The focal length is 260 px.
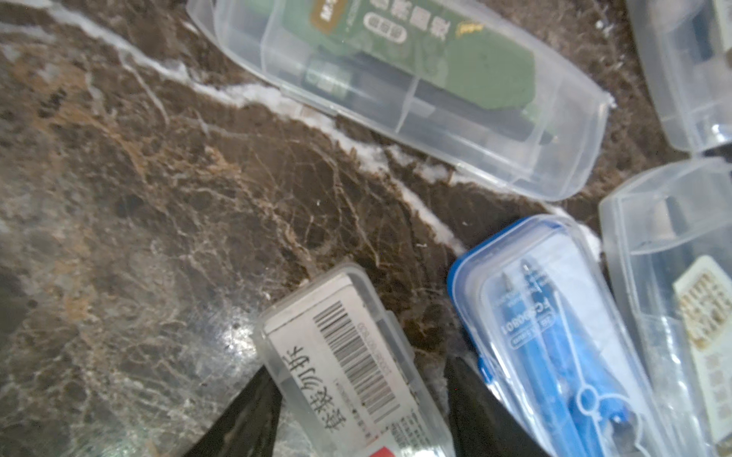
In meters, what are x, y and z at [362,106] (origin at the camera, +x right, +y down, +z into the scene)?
(0.000, -0.037, 0.082)

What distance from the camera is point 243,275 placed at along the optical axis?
0.309 ft

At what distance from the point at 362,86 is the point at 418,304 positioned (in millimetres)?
76

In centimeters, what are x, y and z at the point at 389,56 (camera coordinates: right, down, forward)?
(0.8, -4.9, 7.8)

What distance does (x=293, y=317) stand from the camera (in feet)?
0.255

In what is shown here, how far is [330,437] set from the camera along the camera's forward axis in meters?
0.082

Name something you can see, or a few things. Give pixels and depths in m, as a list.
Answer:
- desk (158, 197): 0.090 m

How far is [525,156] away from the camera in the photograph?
8.8 cm

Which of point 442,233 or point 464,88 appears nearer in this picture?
point 464,88

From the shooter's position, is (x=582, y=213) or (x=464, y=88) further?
(x=582, y=213)

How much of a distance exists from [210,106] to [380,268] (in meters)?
0.082

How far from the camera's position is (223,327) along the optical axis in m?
0.095

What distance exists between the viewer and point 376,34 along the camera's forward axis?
77mm

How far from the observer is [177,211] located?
0.091 m

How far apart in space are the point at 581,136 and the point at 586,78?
1.8cm

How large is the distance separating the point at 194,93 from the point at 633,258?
0.553ft

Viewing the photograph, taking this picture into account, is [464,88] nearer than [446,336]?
Yes

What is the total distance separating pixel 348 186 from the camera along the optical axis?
96 mm
